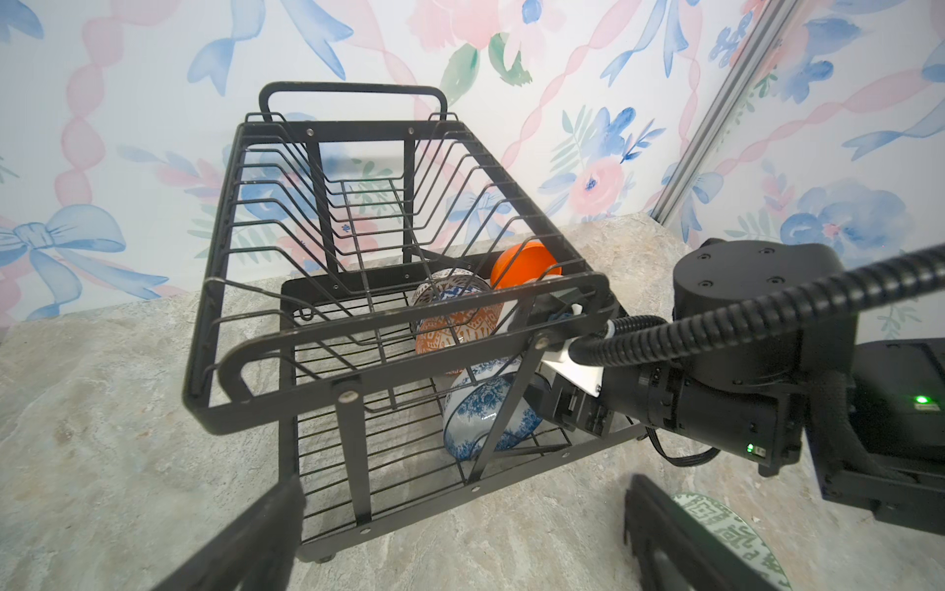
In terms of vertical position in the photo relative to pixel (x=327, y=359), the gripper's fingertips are further down.
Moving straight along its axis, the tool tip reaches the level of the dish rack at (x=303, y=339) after 0.058 m.
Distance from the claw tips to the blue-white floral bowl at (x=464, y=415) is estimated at 0.235 m.
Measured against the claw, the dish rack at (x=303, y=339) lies left.
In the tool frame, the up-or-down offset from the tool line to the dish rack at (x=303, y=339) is 0.012 m up.
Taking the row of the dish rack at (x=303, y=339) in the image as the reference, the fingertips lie below it.
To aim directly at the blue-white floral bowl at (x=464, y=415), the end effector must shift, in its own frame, down.
